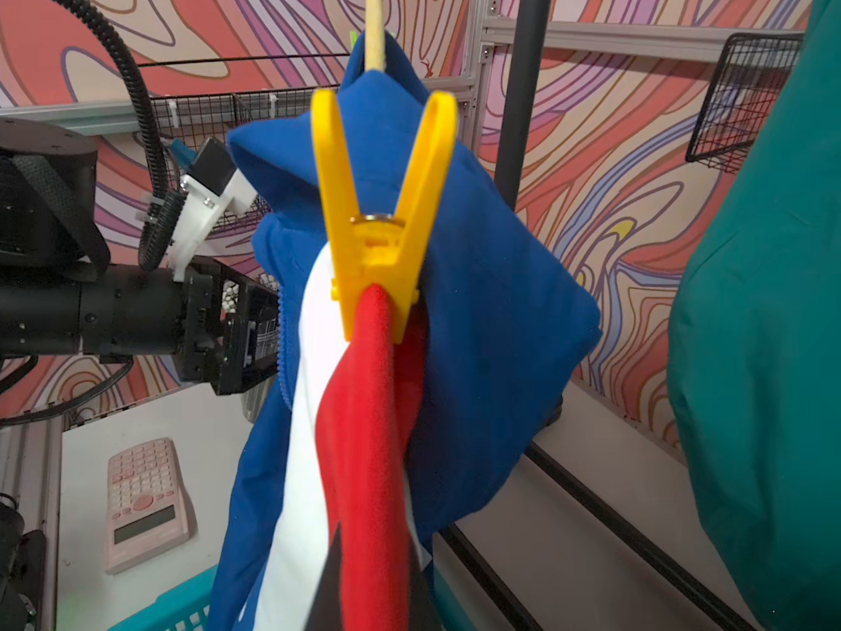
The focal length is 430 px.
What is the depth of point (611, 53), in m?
0.57
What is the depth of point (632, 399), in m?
0.66
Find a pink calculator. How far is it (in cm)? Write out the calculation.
Pixel: (146, 518)
Endpoints: (108, 511), (185, 497)
Size in the image = √((185 - 108)² + (511 - 497)²) = 78 px
Physical size ≈ 8.5 cm
Distance from the camera = focal length · physical size / size in the image = 430 · 8.5 / 78 = 46.9 cm
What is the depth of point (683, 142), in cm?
52.9
